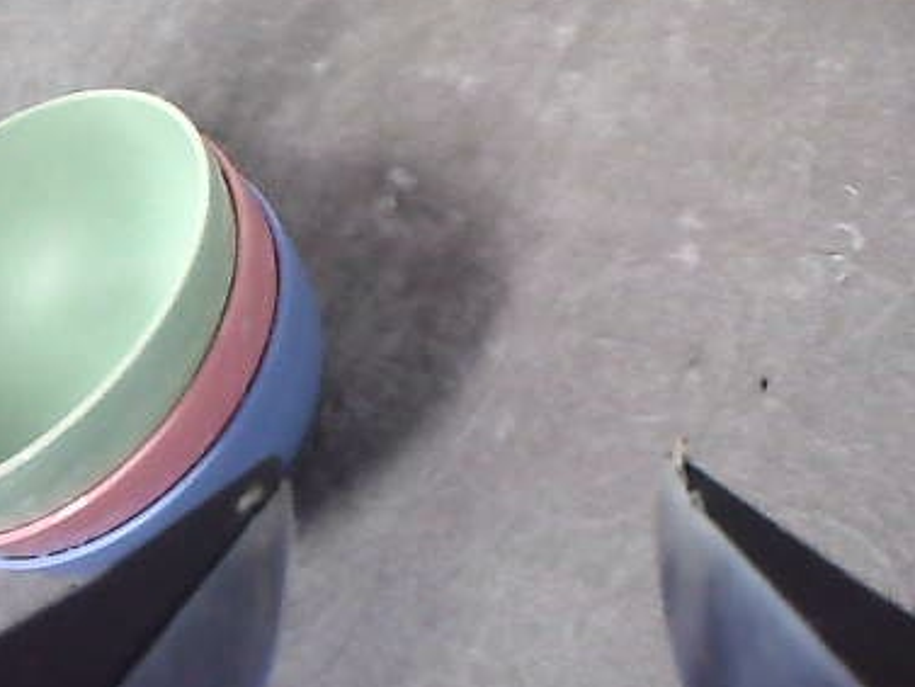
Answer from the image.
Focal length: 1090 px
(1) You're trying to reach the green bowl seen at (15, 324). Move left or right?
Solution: left
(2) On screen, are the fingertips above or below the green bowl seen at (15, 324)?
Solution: below
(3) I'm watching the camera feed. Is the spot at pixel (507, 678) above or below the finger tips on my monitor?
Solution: below
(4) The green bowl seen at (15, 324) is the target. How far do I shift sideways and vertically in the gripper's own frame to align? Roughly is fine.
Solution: left: 6 in, then down: 3 in
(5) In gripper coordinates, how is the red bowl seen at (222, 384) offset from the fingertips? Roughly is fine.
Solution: left: 3 in, then down: 3 in, then forward: 6 in
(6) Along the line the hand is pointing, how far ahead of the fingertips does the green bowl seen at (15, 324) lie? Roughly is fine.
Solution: 10 in
